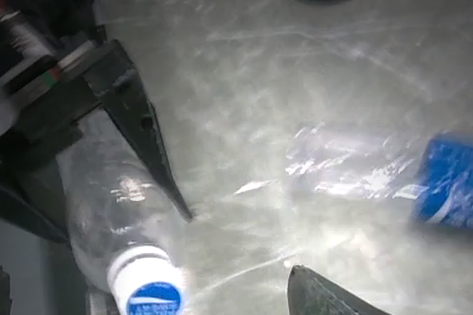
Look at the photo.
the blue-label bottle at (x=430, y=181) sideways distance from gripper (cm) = 22 to the right
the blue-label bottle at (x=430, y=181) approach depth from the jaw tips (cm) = 20
